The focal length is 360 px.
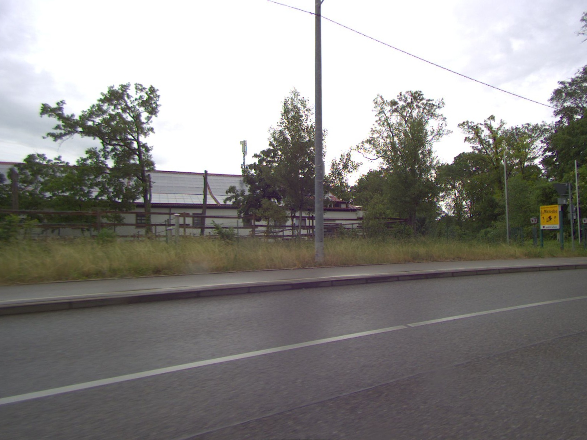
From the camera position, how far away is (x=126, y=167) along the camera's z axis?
36414 millimetres

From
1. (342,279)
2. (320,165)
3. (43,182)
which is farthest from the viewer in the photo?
(43,182)

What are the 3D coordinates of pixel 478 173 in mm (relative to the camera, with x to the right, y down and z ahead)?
(39024, -9399, 75009)

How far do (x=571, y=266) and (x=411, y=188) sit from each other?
28.1ft

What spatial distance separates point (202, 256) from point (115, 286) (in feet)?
11.5

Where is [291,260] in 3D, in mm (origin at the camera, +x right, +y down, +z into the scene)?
(-44, 1266, 11822)

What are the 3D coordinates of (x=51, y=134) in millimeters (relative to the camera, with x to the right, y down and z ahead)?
(-23725, -8056, 36151)

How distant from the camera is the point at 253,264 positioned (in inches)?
428

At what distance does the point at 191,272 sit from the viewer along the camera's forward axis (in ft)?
31.5

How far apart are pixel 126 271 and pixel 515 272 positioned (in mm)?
10786

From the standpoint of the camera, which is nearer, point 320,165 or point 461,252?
point 320,165

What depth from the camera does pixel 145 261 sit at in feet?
32.5

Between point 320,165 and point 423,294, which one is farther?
point 320,165

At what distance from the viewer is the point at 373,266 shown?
1113 cm

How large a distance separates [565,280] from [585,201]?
20.5m

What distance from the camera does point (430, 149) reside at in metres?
21.0

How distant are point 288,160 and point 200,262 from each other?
29.6 feet

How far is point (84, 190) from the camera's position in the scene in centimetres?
3708

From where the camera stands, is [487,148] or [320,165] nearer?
[320,165]

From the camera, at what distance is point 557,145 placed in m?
38.0

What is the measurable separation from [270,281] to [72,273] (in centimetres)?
480

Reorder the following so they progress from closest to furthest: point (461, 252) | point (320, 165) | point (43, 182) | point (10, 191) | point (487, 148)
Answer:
1. point (320, 165)
2. point (461, 252)
3. point (10, 191)
4. point (43, 182)
5. point (487, 148)

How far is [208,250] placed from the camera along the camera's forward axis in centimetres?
1154
